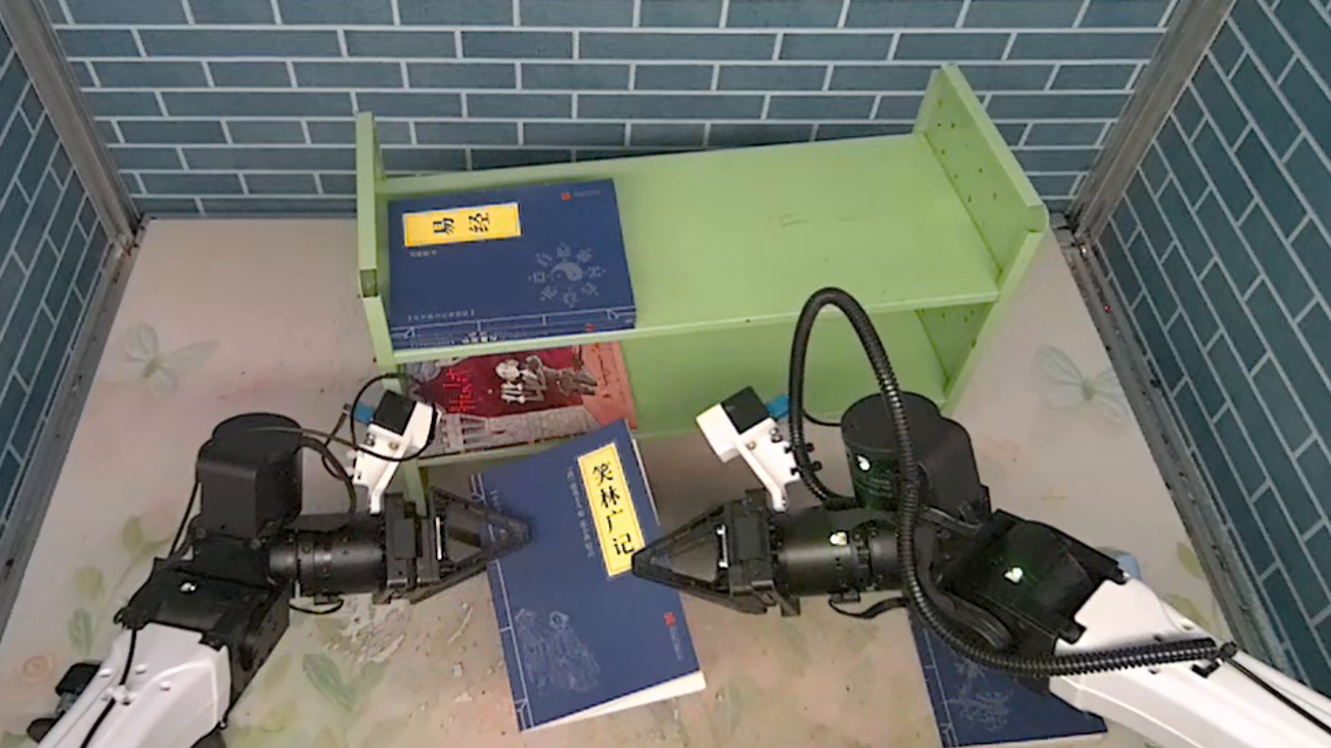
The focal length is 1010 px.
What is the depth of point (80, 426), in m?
1.059
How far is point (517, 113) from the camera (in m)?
1.169
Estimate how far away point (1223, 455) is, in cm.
103.5
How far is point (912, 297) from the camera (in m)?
0.807
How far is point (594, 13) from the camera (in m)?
1.065
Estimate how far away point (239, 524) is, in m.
0.638
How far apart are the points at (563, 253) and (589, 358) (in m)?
0.171
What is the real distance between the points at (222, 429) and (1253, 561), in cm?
97.1
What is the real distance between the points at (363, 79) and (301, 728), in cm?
67.2
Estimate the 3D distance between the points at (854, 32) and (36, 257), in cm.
91.8
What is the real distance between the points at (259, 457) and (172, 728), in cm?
16.2
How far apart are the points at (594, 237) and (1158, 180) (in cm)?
74.0
